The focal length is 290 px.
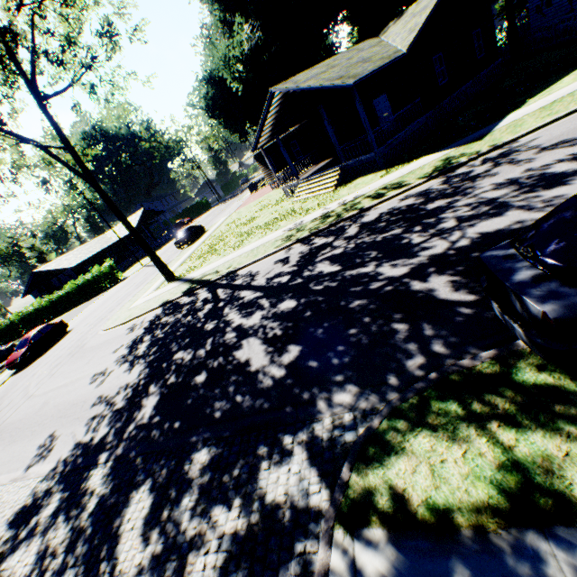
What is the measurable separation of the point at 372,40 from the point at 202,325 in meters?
22.8

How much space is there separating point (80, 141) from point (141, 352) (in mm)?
94476

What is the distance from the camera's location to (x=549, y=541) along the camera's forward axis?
244cm

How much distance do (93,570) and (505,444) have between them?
6143mm

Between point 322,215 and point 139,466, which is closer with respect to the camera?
point 139,466

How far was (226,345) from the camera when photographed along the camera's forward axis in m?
8.35

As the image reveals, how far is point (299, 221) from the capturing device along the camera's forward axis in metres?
15.6

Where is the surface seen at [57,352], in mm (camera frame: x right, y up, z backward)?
(-16044, -4410, -20016)

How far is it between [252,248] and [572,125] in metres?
13.1

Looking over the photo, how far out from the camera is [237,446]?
5.07 meters

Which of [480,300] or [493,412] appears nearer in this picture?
[493,412]

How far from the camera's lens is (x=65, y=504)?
19.9ft

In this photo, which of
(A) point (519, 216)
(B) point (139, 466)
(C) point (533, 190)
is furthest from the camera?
(C) point (533, 190)

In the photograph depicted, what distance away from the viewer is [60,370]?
50.4 ft

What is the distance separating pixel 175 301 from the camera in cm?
1538

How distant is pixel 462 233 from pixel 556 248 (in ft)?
12.8

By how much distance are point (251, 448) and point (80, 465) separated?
520 centimetres

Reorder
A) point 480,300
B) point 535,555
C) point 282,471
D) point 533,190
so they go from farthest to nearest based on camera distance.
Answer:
1. point 533,190
2. point 480,300
3. point 282,471
4. point 535,555

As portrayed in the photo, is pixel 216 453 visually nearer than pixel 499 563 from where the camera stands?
No

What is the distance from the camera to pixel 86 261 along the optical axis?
44250mm

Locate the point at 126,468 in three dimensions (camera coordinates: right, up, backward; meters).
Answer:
(-3.40, -3.78, -6.06)

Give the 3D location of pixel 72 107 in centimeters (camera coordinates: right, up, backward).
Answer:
(-1063, 890, -1420)

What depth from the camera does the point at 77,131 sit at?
79.8 metres
